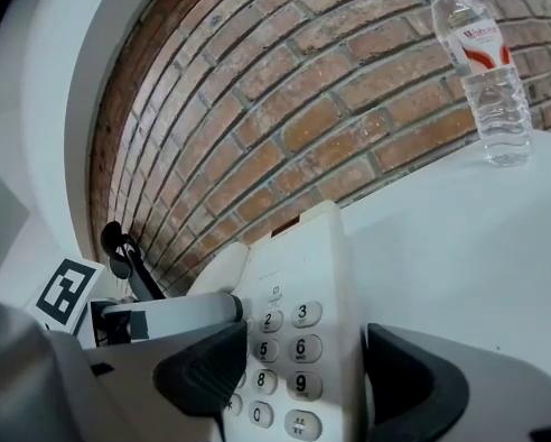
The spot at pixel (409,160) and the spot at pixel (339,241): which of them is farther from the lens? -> The spot at pixel (409,160)
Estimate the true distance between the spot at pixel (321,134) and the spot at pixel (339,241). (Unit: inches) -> About 9.7 in
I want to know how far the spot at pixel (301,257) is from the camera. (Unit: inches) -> About 4.2 in
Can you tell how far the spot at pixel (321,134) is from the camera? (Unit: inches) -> About 10.9 in
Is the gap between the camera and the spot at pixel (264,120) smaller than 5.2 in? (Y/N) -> N
